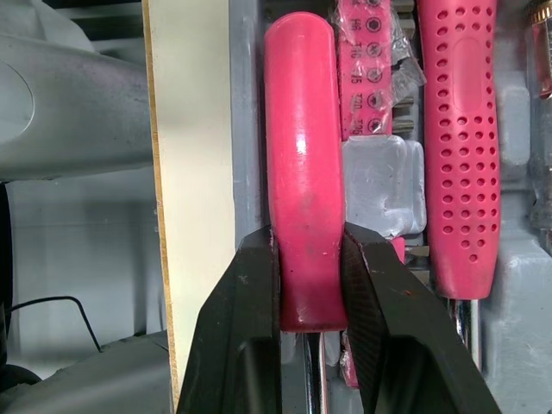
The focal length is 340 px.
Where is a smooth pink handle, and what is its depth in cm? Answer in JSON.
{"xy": [303, 129], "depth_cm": 8.9}
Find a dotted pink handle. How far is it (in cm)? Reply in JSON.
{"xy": [456, 147], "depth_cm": 10.1}
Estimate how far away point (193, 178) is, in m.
0.127
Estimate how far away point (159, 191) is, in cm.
13.1
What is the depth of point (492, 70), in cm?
10.3
